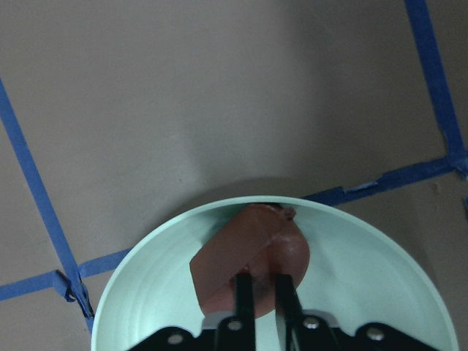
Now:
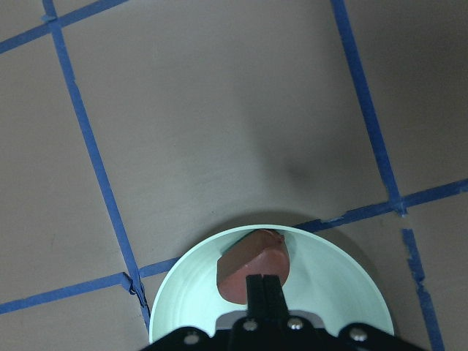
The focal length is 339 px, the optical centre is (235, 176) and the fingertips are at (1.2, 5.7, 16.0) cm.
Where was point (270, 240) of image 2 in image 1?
[274, 221]
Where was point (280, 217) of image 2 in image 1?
[282, 185]
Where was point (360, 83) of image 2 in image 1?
out of view
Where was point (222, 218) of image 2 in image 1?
[195, 188]
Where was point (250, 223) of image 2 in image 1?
[238, 194]
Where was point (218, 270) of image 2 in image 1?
[194, 267]
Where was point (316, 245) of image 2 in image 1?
[343, 225]
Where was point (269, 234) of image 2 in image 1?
[270, 211]
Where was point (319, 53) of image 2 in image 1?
out of view
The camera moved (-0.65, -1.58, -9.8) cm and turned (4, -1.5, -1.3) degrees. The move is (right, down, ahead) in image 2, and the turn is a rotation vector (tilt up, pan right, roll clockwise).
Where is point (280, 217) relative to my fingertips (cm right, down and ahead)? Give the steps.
Match in image 1: (282, 185)
Lens distortion: small
Without the rotation = (282, 185) rotated by (-4, 1.5, 1.3) degrees = (291, 210)
Shift in x = 291 - 280 = 11 px
Pixels from centre = 291 - 235 = 56 px
Depth = (focal length × move right - pixels from centre × move ahead) / shift = (339 × (-0.65) - 56 × (-9.8)) / 11 = (-220.35 - (-548.8)) / 11 = 328.45 / 11 = 29.9 cm
Right of the camera = (x - centre x) × depth / focal length = (280 - 235) × 29.9 / 339 = 4.0 cm
Down from the camera = (y - centre y) × depth / focal length = (217 - 176) × 29.9 / 339 = 3.6 cm
From the fingertips = (right, down, depth) - fingertips = (4.0, 3.6, 29.9) - (1.2, 5.7, 16.0) = (2.8, -2.1, 13.9) cm
Would closing now pinch that exact spot? no
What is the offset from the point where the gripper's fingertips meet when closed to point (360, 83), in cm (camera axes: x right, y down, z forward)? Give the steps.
Match in image 1: out of view, so can't triangulate
Estimated depth ≈ 27.3 cm
Right of the camera = (x - centre x) × depth / focal length = (360 - 235) × 27.3 / 339 = 10.1 cm
Down from the camera = (y - centre y) × depth / focal length = (83 - 176) × 27.3 / 339 = -7.5 cm
From the fingertips = (right, down, depth) - fingertips = (10.1, -7.5, 27.3) - (1.2, 5.7, 16.0) = (8.9, -13.2, 11.3) cm
Would closing now pinch that exact spot? no
